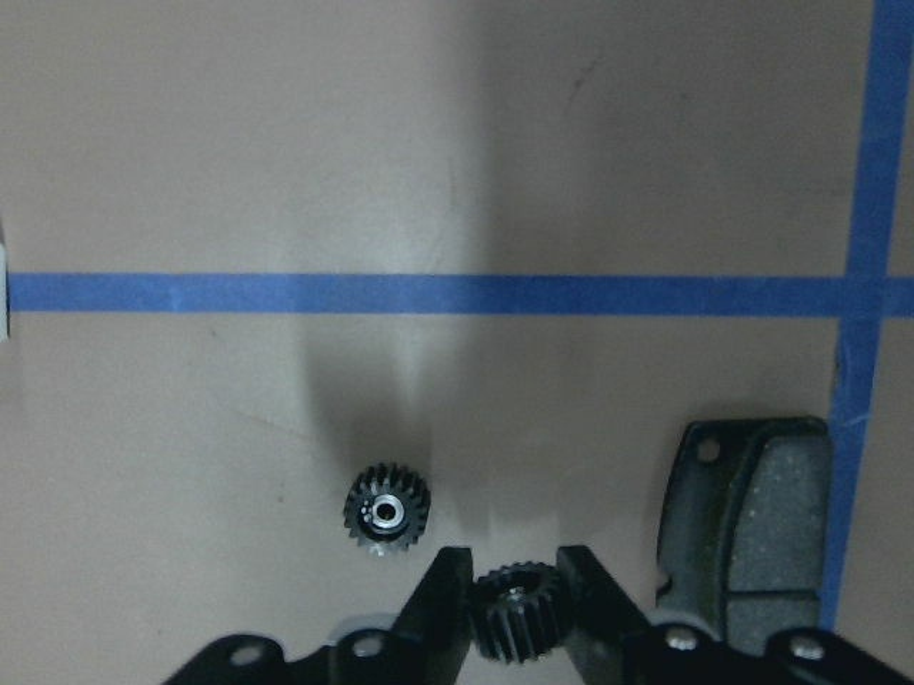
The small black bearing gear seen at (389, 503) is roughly 0.022 metres across.
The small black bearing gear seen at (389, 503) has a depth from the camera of 0.171 metres.
